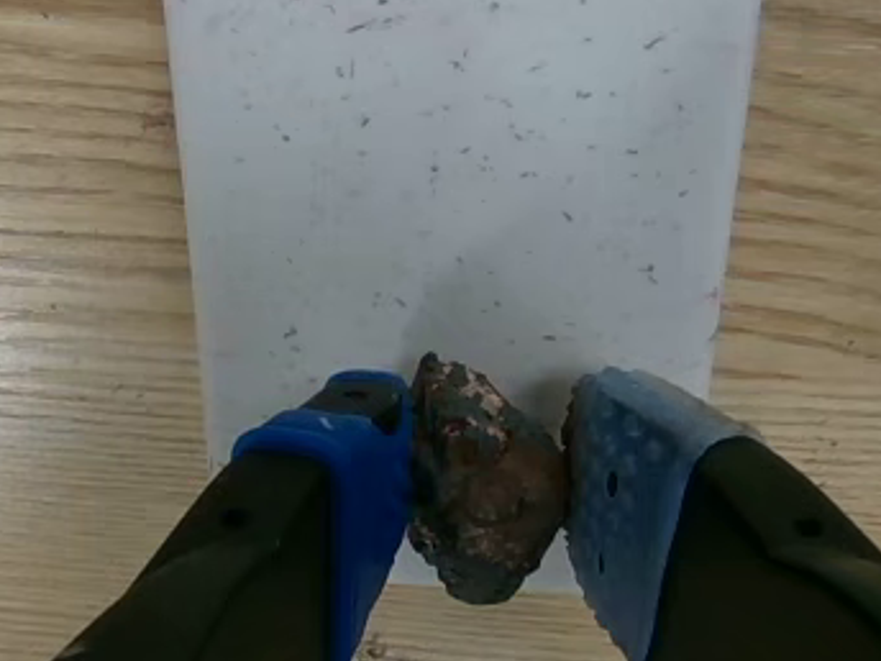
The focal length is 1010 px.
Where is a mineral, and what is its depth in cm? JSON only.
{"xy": [475, 472], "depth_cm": 12.9}
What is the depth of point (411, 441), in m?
0.132
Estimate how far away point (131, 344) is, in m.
0.135
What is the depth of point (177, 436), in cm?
14.1
